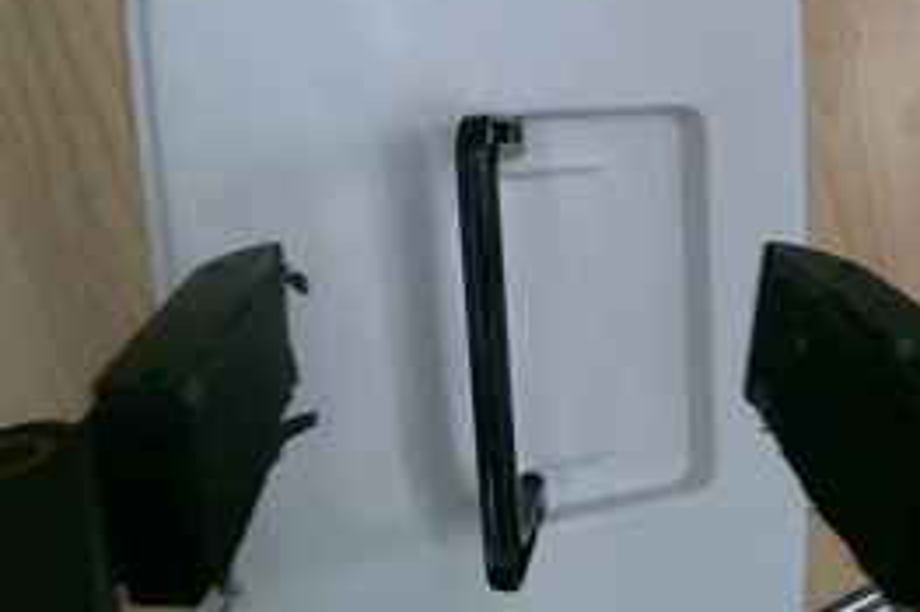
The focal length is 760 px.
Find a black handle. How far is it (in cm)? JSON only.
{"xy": [484, 344], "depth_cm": 16.7}
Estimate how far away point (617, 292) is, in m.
0.21
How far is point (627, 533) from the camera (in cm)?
21.9
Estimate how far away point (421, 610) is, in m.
0.20
